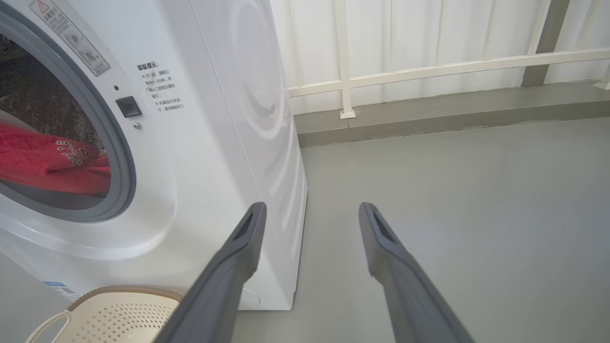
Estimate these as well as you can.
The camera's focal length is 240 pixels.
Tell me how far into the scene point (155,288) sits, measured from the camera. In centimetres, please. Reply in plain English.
The distance from the camera to point (155,288) is 40.5 centimetres.
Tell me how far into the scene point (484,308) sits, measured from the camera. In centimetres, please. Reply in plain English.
The distance from the camera to point (484,308) is 39.3 centimetres.
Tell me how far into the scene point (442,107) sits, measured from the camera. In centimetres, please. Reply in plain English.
The distance from the camera to point (442,107) is 91.9 centimetres.
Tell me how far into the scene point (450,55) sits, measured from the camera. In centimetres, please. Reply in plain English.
The distance from the camera to point (450,55) is 87.6 centimetres.
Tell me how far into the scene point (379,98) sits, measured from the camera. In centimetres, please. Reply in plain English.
The distance from the camera to point (379,98) is 103.9 centimetres.
